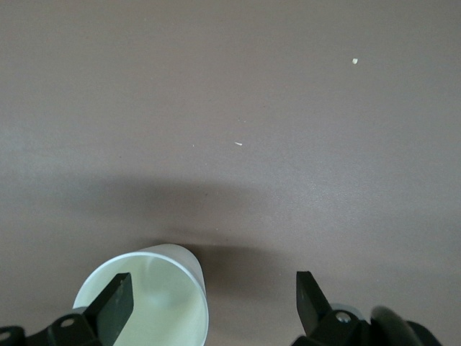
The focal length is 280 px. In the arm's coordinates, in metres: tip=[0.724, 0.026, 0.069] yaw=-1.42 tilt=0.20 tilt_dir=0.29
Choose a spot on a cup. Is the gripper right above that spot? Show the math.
Cup: at (168, 316)
Going straight down, the gripper lands at: (221, 252)
Error right in the picture ≈ -0.043 m
Error up in the picture ≈ -0.049 m
Picture right, in the arm's axes = (cos(yaw), sin(yaw)) = (cos(-1.42), sin(-1.42)) = (0.150, -0.989)
Picture up, in the arm's axes = (-sin(yaw), cos(yaw)) = (0.989, 0.150)
Move = error right · picture right + error up · picture up = -0.043 · (0.150, -0.989) + (-0.049) · (0.989, 0.150) = (-0.055, 0.035) m
Target = tip + move = (0.724, 0.026) + (-0.055, 0.035) = (0.669, 0.061) m
Distance to move = √((-0.055)² + 0.035²) = 0.065 m
Lined up (within 0.02 m)? 0.065 ≥ 0.02, so no
